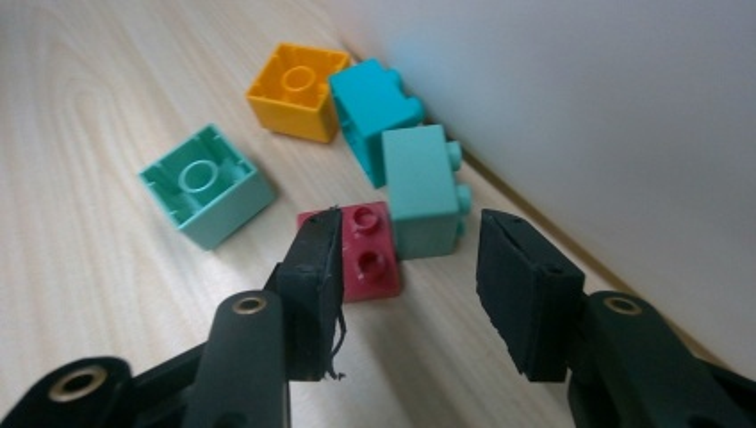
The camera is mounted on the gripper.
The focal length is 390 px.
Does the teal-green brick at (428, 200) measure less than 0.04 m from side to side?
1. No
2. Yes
2
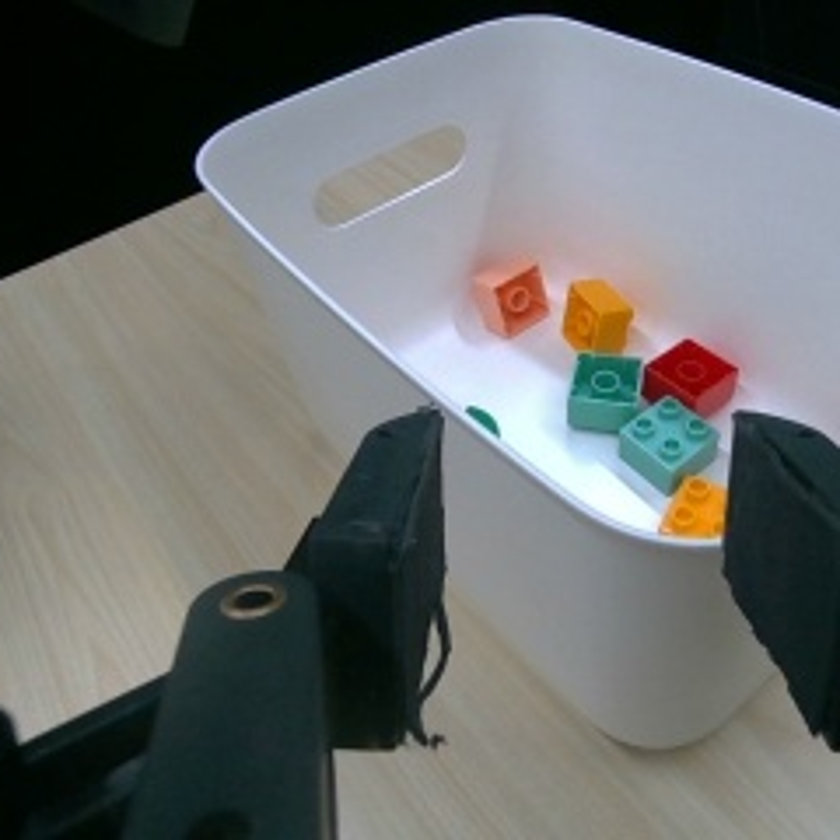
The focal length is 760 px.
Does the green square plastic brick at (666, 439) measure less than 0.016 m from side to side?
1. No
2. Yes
1
